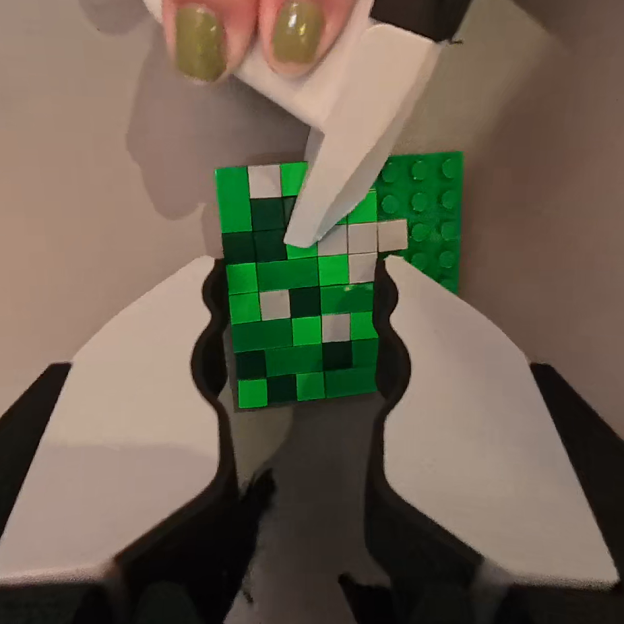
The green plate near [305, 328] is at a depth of 14.5 cm.
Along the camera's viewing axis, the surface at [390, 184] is 14.0 cm out.
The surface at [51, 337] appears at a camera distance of 14.4 cm.
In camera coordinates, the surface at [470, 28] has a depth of 16.4 cm.
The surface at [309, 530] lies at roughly 15.8 cm from the camera.
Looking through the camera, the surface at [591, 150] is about 17.2 cm away.
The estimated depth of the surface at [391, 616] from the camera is 16.3 cm.
